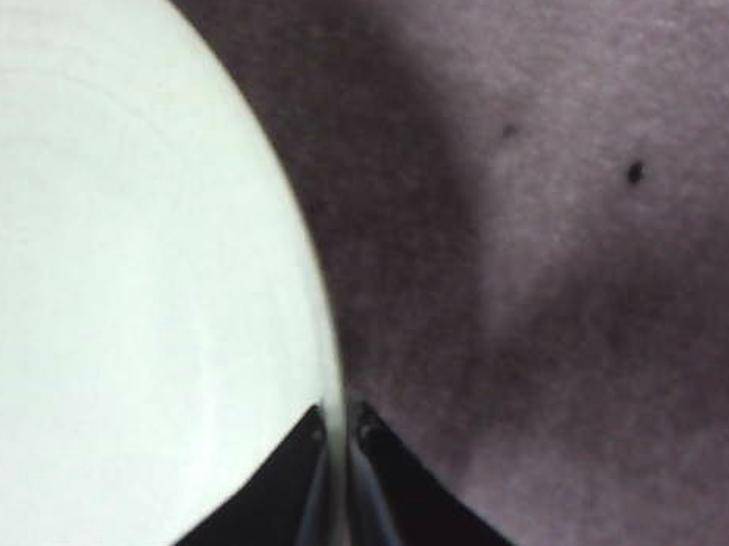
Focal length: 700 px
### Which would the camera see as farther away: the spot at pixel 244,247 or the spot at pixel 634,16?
The spot at pixel 244,247 is further away.

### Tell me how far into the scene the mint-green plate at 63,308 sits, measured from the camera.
About 0.165 m.

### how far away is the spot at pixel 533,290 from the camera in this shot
Looks like 0.133 m.

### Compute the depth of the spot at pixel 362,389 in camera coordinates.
0.146 m from the camera.

